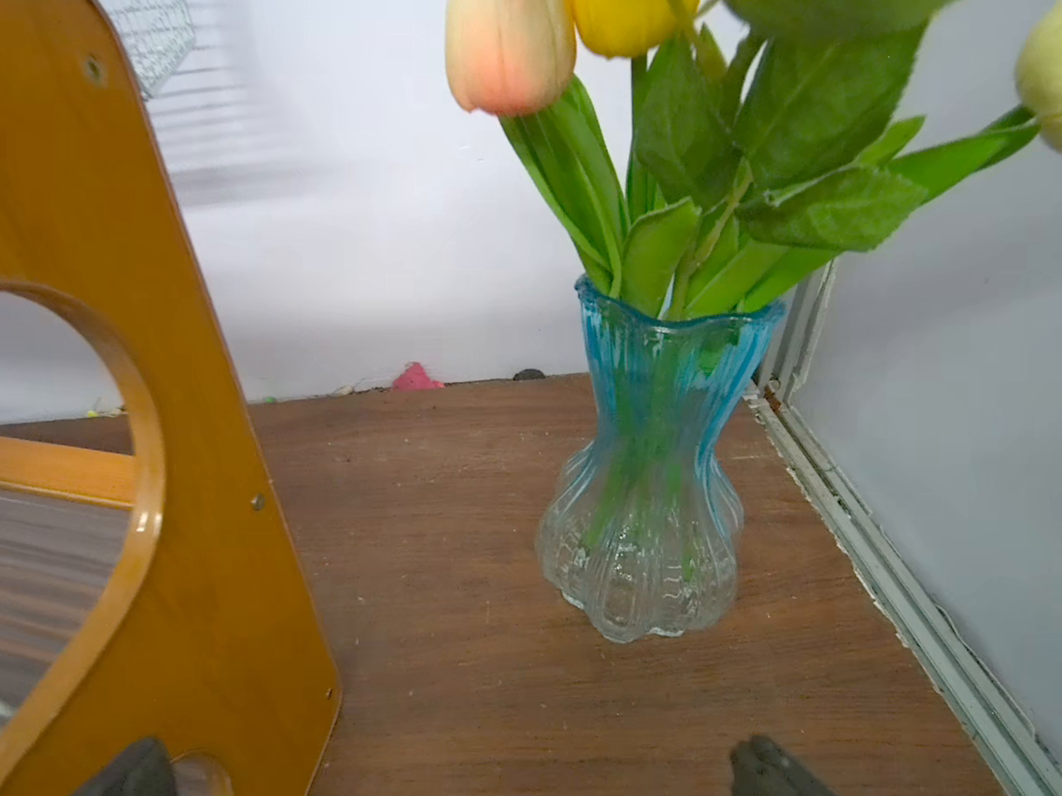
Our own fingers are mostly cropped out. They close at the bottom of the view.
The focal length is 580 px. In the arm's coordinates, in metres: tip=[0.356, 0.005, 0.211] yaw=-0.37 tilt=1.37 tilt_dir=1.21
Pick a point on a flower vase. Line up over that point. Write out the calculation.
Flower vase: pixel (642, 524)
Spot straight below the gripper: below the image
Gap right in the image ≈ 0.091 m
Gap up in the image ≈ 0.170 m
Image right, in the arm's axes = (cos(yaw), sin(yaw)) = (cos(-0.37), sin(-0.37)) = (0.932, -0.362)
Image up, in the arm's axes = (-sin(yaw), cos(yaw)) = (0.362, 0.932)
Move = gap right × image right + gap up × image up = 0.091 × (0.932, -0.362) + 0.170 × (0.362, 0.932) = (0.146, 0.125) m
Target = tip + move = (0.356, 0.005) + (0.146, 0.125) = (0.502, 0.130) m
Length of the move = √(0.146² + 0.125²) = 0.192 m
Lined up to begin with (within 0.02 m)? 0.192 ≥ 0.02, so no
